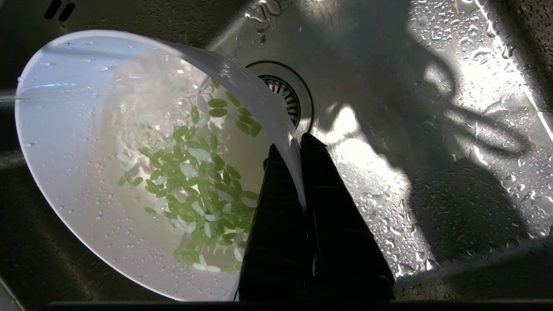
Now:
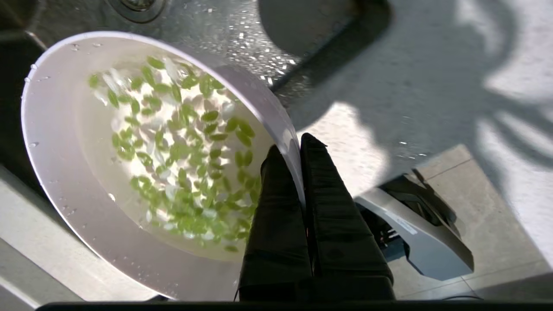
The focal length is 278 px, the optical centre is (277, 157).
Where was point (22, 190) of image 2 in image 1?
out of view
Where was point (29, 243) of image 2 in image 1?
out of view
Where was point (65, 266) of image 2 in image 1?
out of view
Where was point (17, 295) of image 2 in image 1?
out of view
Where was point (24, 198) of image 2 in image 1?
out of view
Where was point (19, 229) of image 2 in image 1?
out of view
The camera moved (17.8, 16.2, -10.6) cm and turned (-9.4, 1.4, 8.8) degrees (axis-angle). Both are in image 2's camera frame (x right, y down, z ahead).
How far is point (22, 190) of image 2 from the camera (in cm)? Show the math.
Match in image 1: out of view, so can't triangulate
Depth by eye ≈ 39.9 cm
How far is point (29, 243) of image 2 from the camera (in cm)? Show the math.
Match in image 1: out of view, so can't triangulate
Depth by eye ≈ 45.1 cm
